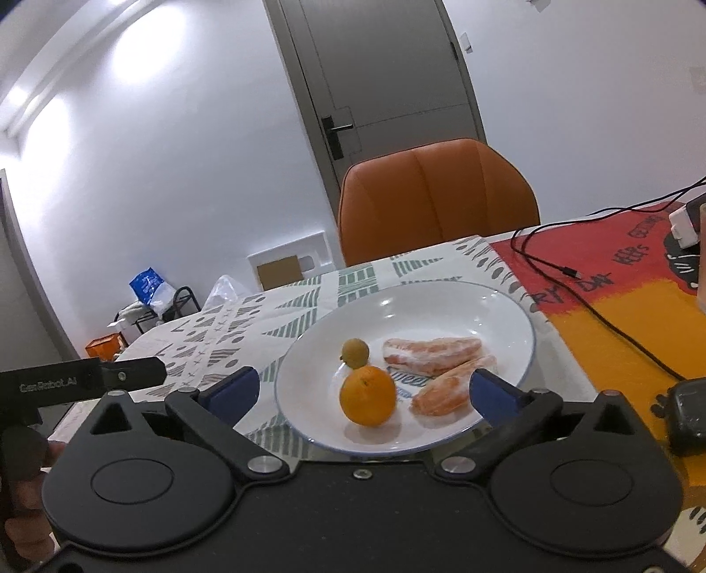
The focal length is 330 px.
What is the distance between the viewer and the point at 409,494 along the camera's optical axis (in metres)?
0.049

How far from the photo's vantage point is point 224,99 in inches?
56.09

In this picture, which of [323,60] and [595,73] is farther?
[323,60]

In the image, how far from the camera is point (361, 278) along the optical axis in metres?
0.488

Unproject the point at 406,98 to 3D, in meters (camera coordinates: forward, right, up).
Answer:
(1.444, 0.217, 0.970)

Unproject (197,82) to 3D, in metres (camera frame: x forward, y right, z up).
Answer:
(1.369, -0.901, 1.141)

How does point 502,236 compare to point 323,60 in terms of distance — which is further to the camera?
point 323,60

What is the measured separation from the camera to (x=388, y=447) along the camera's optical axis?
0.596 ft

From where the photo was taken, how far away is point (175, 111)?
1.424 metres

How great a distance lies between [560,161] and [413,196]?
25.10 inches

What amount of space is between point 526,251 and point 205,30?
1954 millimetres

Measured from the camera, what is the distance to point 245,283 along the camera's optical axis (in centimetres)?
183.5

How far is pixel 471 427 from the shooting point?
0.161 m

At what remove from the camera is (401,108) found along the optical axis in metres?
1.465

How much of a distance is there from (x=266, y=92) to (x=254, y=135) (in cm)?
24.0

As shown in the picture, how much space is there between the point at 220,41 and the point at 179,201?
3.154ft

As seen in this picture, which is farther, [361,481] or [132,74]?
[132,74]
